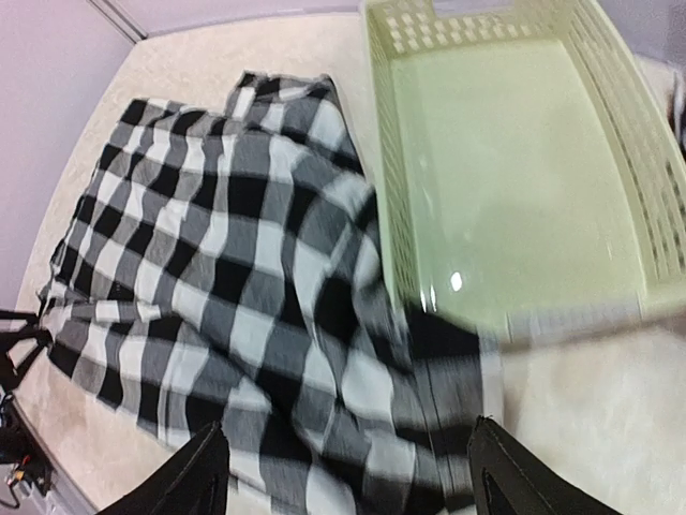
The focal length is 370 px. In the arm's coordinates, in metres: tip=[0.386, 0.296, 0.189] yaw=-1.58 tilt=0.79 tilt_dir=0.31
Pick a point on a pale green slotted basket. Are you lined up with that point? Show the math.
Pale green slotted basket: at (532, 177)
Where the gripper would land if it went straight down: (421, 396)
Gap right in the image ~ 0.107 m
Gap up in the image ~ 0.162 m
Image right, in the arm's axes = (cos(yaw), sin(yaw)) = (cos(-1.58), sin(-1.58)) = (-0.009, -1.000)
Image up, in the arm's axes = (-sin(yaw), cos(yaw)) = (1.000, -0.009)
Move = gap right * image right + gap up * image up = 0.107 * (-0.009, -1.000) + 0.162 * (1.000, -0.009) = (0.161, -0.108) m
Target = tip + move = (0.386, 0.296) + (0.161, -0.108) = (0.547, 0.188) m
Distance to move = sqrt(0.161**2 + (-0.108)**2) = 0.194 m
Lined up (within 0.02 m)? 0.194 >= 0.02, so no
